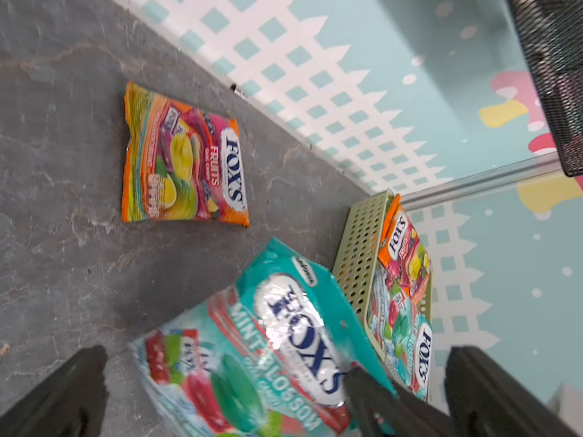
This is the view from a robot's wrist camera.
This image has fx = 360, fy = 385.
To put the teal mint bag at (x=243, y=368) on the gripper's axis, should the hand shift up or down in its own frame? down
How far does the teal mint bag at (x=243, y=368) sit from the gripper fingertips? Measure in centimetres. 15.9
